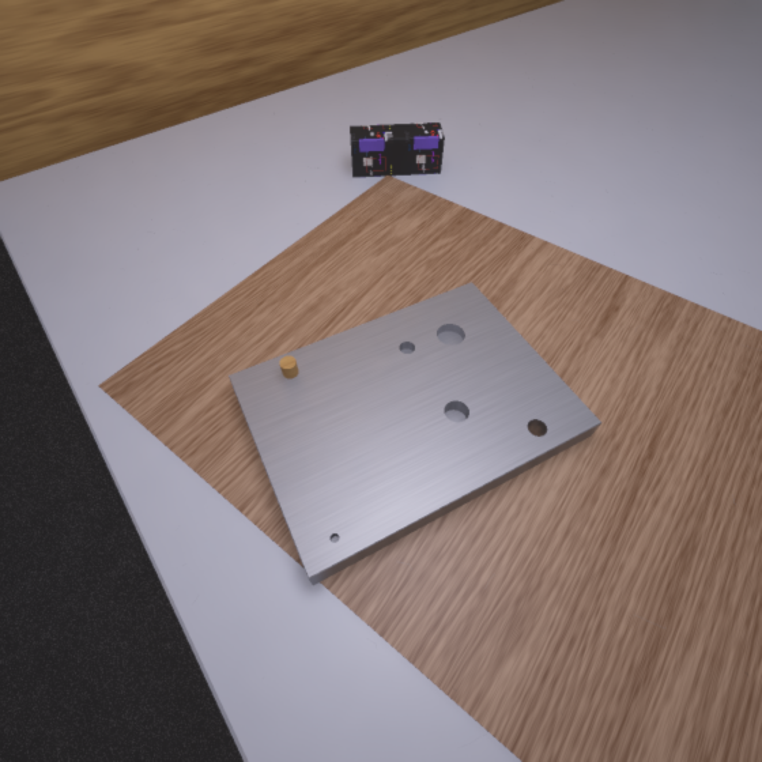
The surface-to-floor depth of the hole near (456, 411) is 1 cm.
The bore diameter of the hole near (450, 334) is 2 cm.
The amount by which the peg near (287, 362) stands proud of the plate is 1 cm.
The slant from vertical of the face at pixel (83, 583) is 90°.
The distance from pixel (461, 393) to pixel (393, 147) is 27 cm.
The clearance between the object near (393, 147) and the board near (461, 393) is 17 cm.
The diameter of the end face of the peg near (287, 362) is 1 cm.
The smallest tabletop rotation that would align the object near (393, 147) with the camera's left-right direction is 4°.
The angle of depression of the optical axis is 55°.
